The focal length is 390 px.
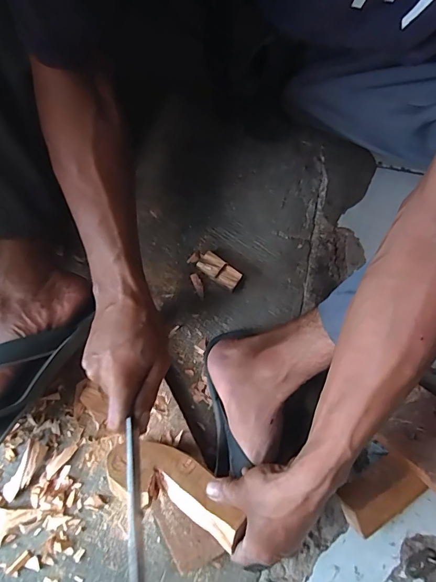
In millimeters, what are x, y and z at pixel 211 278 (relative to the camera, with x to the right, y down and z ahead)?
(-9, -18, 560)

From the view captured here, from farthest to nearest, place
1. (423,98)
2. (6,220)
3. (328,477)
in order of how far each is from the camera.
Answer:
(6,220), (423,98), (328,477)

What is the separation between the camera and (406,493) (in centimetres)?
45.7

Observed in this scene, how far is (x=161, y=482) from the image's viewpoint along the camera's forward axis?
0.428 meters

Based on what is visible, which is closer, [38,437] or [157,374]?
[157,374]

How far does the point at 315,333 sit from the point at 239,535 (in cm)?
21.4

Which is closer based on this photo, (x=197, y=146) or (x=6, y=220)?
(x=6, y=220)

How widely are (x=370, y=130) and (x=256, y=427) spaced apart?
35.6cm

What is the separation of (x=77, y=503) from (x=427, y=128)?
1.931ft

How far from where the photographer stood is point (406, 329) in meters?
0.302

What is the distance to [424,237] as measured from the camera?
0.299 metres

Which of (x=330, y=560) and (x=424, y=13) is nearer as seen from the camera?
(x=424, y=13)

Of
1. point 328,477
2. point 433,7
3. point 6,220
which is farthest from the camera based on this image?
point 6,220

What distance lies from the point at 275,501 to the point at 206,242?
14.12 inches

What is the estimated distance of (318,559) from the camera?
479mm

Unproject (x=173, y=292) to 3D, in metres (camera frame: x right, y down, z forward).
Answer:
(-0.065, 0.003, 0.562)

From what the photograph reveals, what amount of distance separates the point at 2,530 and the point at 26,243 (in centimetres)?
35.6

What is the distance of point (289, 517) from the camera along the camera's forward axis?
33.0 centimetres

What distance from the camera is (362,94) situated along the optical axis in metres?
0.427

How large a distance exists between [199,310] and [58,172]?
10.43 inches

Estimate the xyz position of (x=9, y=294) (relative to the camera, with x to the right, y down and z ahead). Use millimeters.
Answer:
(-252, 4, 465)

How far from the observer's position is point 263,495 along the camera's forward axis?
13.37 inches

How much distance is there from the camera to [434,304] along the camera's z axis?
29.6cm
